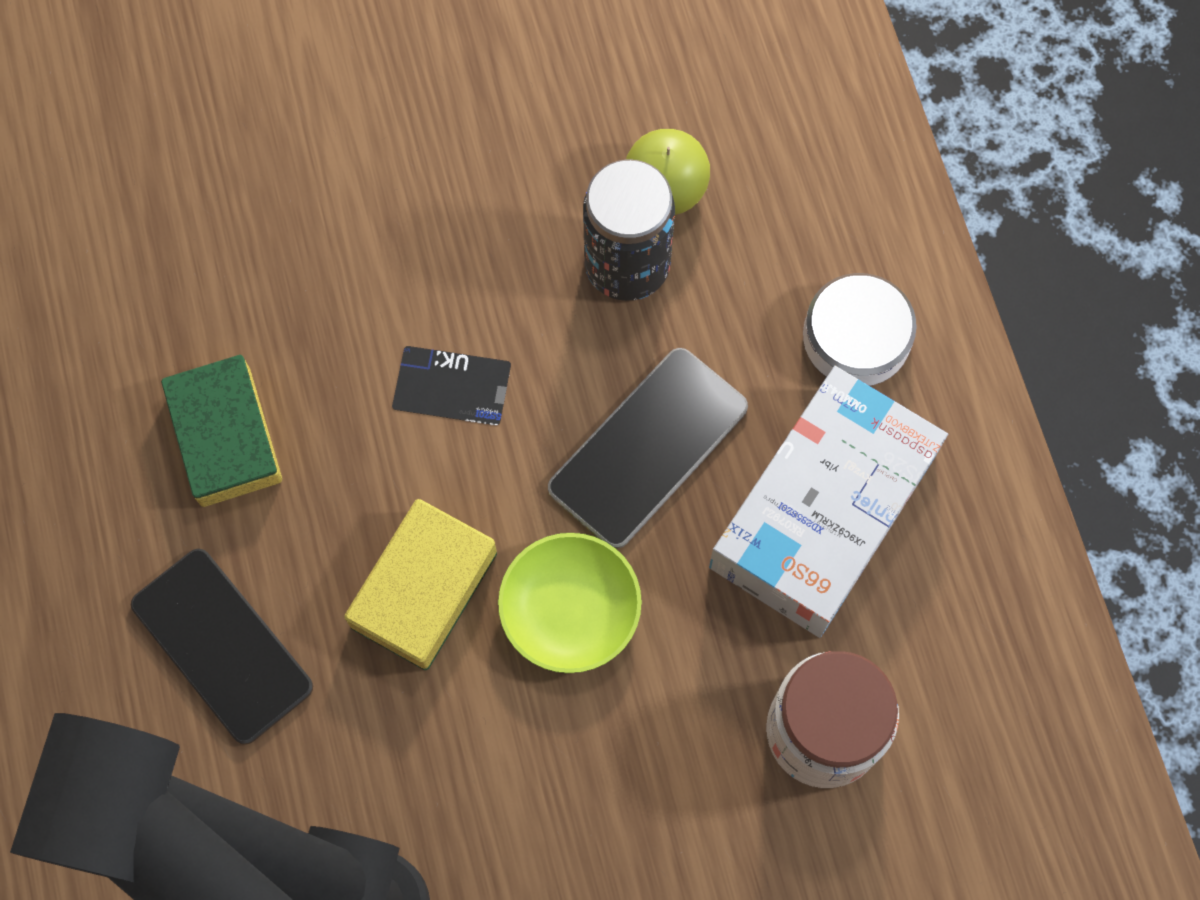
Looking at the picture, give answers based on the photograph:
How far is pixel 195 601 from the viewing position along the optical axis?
136.3 cm

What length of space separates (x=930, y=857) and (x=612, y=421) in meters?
0.40

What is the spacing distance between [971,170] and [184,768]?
1.39 m

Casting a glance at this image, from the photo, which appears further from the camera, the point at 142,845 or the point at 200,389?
the point at 200,389

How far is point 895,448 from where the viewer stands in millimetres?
1346

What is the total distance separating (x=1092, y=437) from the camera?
2208 mm

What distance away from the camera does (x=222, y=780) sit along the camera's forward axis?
4.364ft

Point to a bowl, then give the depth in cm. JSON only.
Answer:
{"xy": [570, 602], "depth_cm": 136.6}

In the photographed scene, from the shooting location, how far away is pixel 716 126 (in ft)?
4.89

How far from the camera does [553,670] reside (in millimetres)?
1332

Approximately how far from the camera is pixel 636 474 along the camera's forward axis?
139.2 centimetres

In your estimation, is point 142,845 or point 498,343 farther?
point 498,343

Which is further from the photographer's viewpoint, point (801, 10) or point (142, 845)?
point (801, 10)

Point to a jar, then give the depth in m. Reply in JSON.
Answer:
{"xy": [832, 719], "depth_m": 1.241}

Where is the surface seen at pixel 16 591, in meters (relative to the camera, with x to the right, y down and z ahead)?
(-0.442, 0.107, 1.374)

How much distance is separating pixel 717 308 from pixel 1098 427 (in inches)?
36.61

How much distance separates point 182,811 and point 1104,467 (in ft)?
5.26

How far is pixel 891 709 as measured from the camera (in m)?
1.24

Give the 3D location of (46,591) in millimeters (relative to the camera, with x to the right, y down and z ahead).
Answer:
(-420, 107, 1374)
